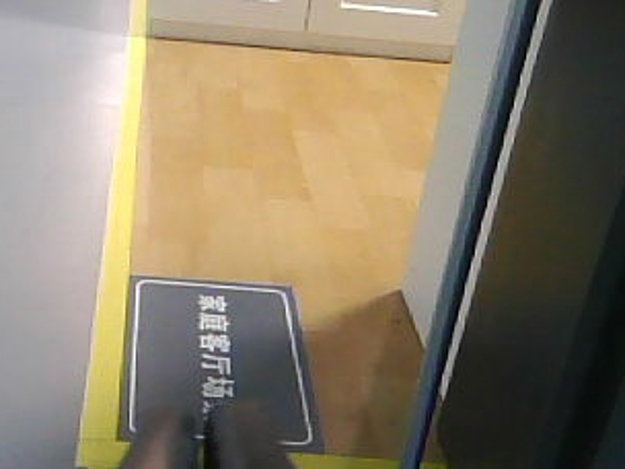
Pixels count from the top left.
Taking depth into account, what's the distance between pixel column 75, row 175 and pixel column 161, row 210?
Somewhere around 0.23 m.
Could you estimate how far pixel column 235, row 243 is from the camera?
2.06 m, roughly.
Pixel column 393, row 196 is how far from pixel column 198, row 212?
Just about 0.48 m.
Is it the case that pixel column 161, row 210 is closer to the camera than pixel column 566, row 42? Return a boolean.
False
